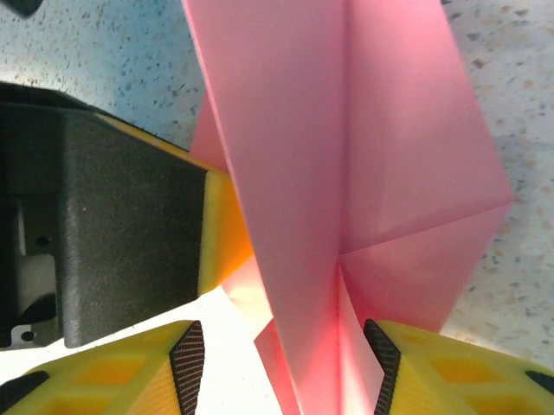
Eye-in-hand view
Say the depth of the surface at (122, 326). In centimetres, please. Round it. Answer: 9cm
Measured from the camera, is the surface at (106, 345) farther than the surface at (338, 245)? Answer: No
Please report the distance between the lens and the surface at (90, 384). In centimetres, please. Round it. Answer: 6cm
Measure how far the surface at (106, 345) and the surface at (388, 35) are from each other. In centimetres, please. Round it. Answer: 11cm
